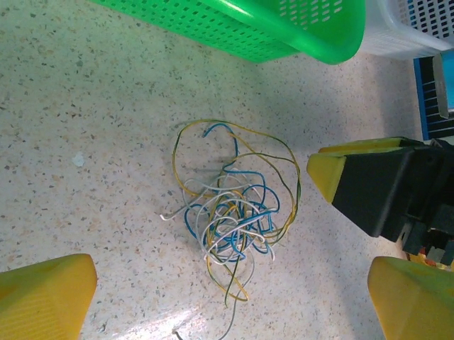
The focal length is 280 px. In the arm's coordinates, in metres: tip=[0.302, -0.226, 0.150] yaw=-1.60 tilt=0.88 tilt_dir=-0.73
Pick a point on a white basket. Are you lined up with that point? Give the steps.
White basket: at (404, 28)
Spot straight below the gripper: (115, 239)
Offset right in the picture: about 0.250 m
Offset up in the picture: about 0.215 m
Picture right, in the arm's axes = (cos(yaw), sin(yaw)) = (cos(-1.60), sin(-1.60)) = (-0.029, -1.000)
Picture up, in the arm's axes = (-sin(yaw), cos(yaw)) = (1.000, -0.029)
Move = offset right * picture right + offset up * picture up = 0.250 * (-0.029, -1.000) + 0.215 * (1.000, -0.029) = (0.208, -0.256) m
Target = tip + move = (0.302, -0.226) + (0.208, -0.256) = (0.510, -0.482) m
Distance to move = sqrt(0.208^2 + (-0.256)^2) = 0.330 m
Lined up (within 0.02 m)? 0.330 >= 0.02, so no
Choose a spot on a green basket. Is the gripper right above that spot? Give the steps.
Green basket: at (289, 32)
Spot straight below the gripper: (115, 239)
Offset right in the picture: about 0.077 m
Offset up in the picture: about 0.142 m
Picture right, in the arm's axes = (cos(yaw), sin(yaw)) = (cos(-1.60), sin(-1.60)) = (-0.029, -1.000)
Picture up, in the arm's axes = (-sin(yaw), cos(yaw)) = (1.000, -0.029)
Move = offset right * picture right + offset up * picture up = 0.077 * (-0.029, -1.000) + 0.142 * (1.000, -0.029) = (0.140, -0.081) m
Target = tip + move = (0.302, -0.226) + (0.140, -0.081) = (0.442, -0.307) m
Distance to move = sqrt(0.140^2 + (-0.081)^2) = 0.162 m
Lined up (within 0.02 m)? 0.162 >= 0.02, so no
